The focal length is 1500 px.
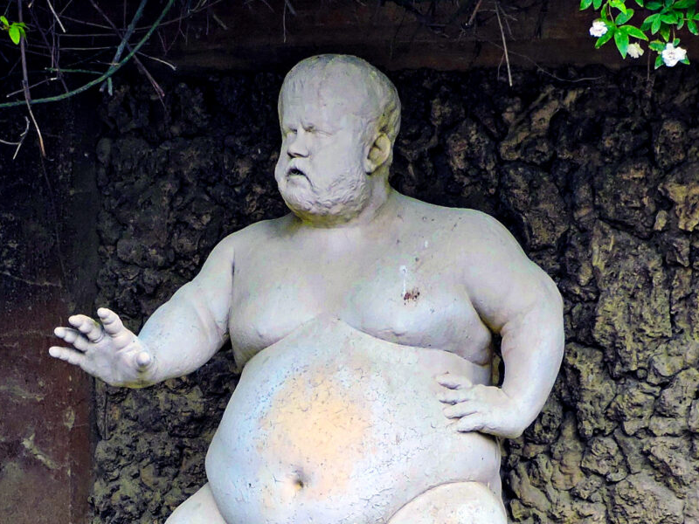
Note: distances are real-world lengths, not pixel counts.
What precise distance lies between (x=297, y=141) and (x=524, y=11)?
925 mm

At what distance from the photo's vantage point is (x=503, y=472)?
4475 millimetres

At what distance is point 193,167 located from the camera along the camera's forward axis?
4.61 metres

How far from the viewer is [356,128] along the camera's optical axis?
376 centimetres

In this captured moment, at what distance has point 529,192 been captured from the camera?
433 cm

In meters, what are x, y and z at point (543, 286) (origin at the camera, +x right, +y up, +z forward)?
(0.49, -0.06, 3.80)

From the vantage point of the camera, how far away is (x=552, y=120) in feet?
14.3

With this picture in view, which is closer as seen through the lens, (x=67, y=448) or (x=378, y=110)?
(x=378, y=110)

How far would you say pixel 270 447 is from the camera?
141 inches

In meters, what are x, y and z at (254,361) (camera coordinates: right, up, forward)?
(-0.24, -0.25, 3.80)

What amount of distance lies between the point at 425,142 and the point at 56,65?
1094mm

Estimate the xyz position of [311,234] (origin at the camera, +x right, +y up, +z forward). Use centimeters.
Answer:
(-10, 7, 388)

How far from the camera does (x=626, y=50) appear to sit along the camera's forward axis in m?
3.56

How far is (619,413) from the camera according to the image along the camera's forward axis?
423cm

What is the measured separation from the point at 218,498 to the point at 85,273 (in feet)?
4.07

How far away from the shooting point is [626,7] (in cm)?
391

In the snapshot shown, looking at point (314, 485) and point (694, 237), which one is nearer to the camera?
point (314, 485)

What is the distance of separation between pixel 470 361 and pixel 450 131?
87 cm

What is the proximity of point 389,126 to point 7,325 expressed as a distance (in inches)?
56.0

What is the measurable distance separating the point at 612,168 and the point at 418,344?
0.93 m

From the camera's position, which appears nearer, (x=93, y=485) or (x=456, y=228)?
(x=456, y=228)
